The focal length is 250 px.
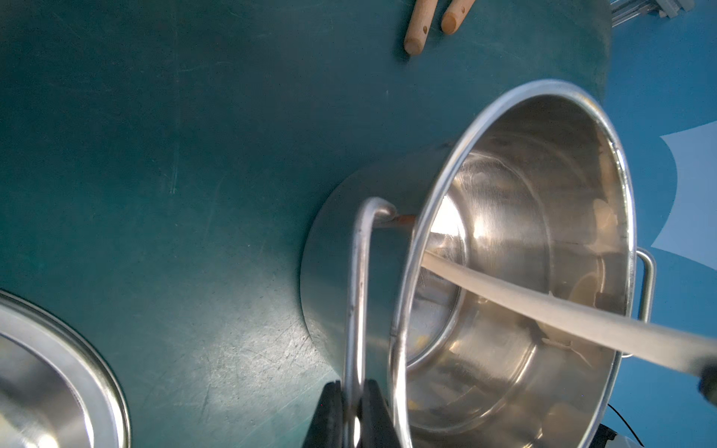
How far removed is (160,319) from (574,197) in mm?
343

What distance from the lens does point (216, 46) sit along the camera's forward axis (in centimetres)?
20.0

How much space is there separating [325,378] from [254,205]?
19.0 cm

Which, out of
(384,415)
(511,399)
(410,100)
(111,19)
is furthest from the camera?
(410,100)

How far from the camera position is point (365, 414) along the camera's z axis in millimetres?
75

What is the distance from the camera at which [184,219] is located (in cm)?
20.1

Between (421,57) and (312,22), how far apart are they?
133 mm

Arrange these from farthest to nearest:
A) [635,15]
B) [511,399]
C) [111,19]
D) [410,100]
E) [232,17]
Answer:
[635,15] > [410,100] > [511,399] > [232,17] > [111,19]

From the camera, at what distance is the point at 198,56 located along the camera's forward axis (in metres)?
0.195

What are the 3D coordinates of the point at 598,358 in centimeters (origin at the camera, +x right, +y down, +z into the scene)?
(19.9, 9.9, 20.5)

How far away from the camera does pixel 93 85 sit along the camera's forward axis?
16.9cm

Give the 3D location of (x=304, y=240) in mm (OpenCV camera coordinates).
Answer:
(-52, 10, 250)

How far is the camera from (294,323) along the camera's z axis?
254 mm

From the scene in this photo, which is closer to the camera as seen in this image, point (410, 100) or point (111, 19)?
point (111, 19)

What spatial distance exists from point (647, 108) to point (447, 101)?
1.808 feet

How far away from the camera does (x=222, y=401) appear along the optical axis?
8.96 inches

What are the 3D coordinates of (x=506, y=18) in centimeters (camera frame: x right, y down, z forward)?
(21.8, -28.7, 36.3)

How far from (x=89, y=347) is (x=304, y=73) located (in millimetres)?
265

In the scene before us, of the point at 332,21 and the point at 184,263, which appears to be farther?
the point at 332,21

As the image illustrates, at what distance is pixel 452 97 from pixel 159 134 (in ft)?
1.047

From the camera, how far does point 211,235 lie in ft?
0.693

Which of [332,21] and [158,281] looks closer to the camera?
[158,281]

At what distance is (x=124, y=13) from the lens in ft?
0.570
